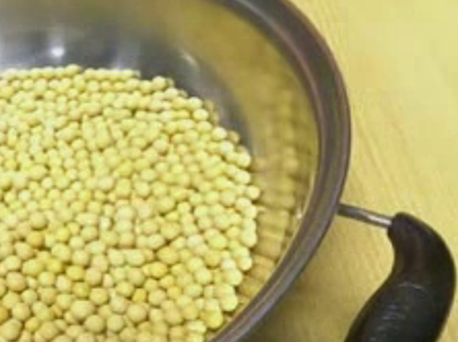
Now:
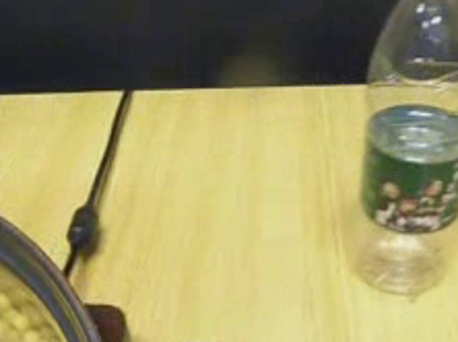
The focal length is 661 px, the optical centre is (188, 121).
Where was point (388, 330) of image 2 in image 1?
out of view
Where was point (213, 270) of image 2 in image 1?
out of view
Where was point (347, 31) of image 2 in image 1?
out of view
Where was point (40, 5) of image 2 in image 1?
out of view
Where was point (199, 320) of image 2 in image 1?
out of view
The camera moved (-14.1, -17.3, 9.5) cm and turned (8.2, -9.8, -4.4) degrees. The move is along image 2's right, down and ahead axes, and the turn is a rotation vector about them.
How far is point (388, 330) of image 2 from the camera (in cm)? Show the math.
In image 1: out of view, so can't triangulate
Depth by eye ≈ 34.9 cm
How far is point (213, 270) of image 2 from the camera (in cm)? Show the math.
In image 1: out of view, so can't triangulate
Depth by eye ≈ 40.8 cm
